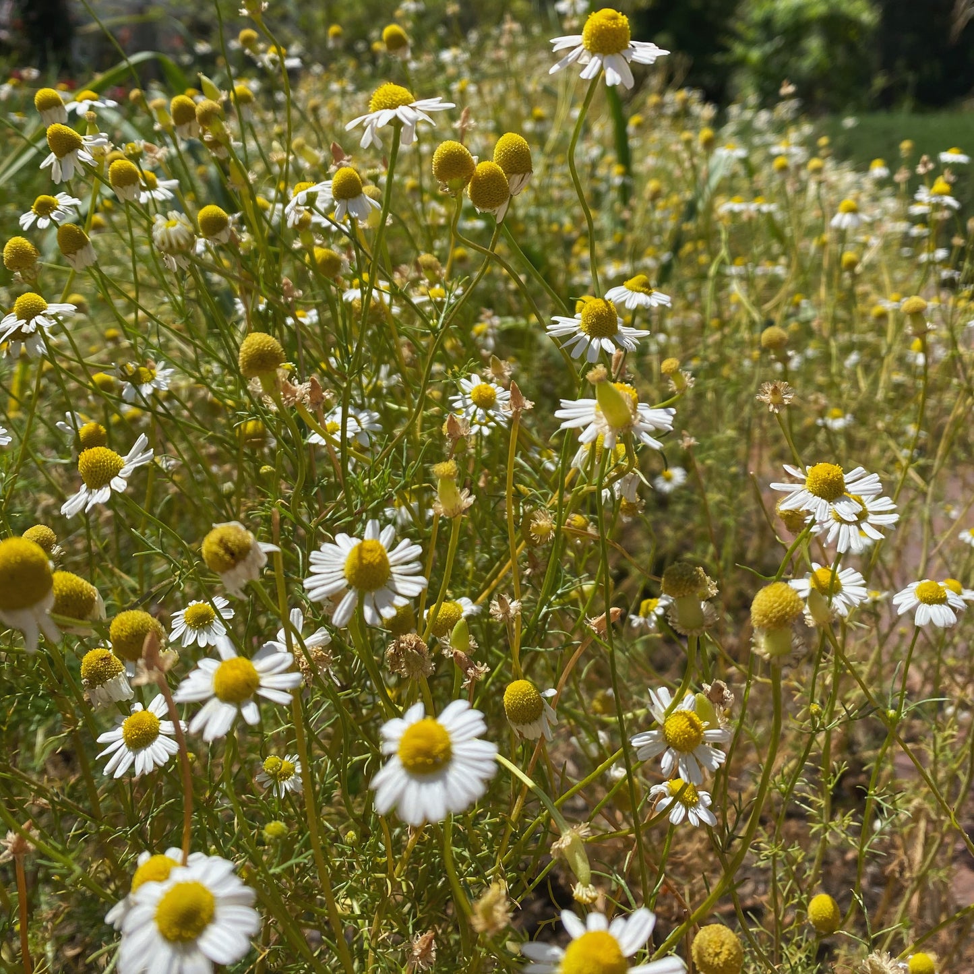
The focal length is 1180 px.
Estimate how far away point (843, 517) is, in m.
0.224
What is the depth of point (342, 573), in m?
0.191
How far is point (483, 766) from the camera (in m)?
0.168
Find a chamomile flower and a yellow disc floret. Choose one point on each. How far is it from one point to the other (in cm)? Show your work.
Chamomile flower: at (433, 764), depth ≈ 16.9 cm
Yellow disc floret: at (185, 912), depth ≈ 15.8 cm
Offset in the image plane ≈ 3.7 cm
Depth offset = 16.9 − 15.8 = 1.1 cm
Straight-line distance = √(offset in the image plane² + depth offset²) = √(3.7² + 1.1²) = 3.9 cm
